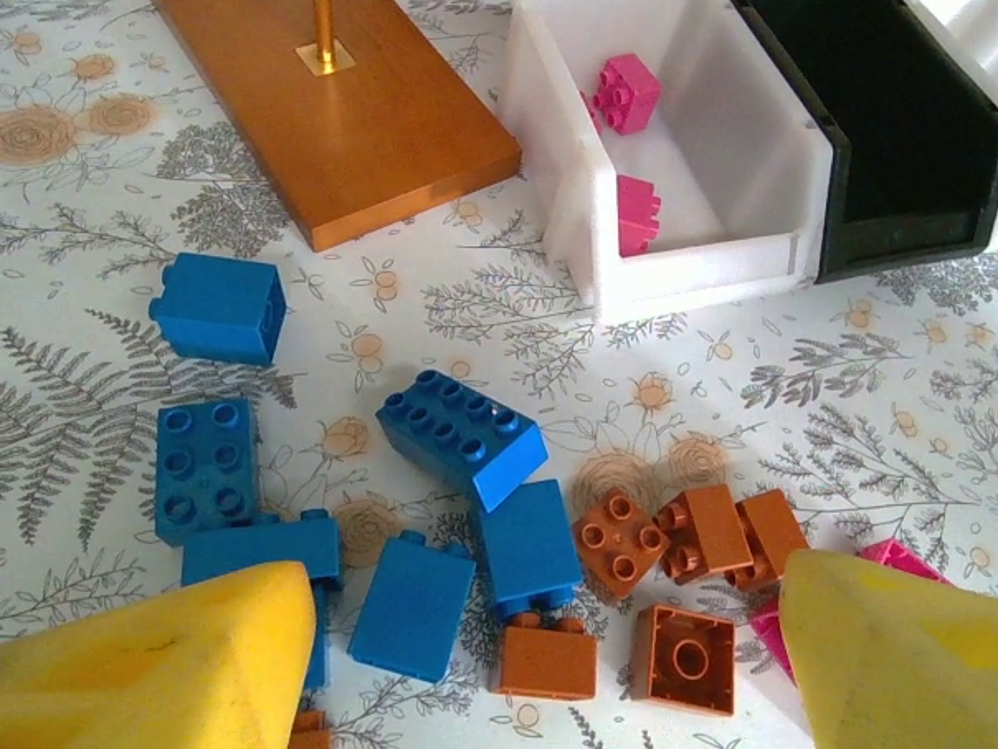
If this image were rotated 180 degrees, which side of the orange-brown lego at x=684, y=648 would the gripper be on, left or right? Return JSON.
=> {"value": "right"}
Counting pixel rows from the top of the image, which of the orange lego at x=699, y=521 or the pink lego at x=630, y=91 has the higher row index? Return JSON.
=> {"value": "the orange lego"}
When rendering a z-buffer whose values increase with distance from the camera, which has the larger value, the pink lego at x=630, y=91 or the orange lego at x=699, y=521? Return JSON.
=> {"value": "the pink lego"}
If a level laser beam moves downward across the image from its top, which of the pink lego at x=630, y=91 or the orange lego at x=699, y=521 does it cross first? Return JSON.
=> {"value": "the pink lego"}
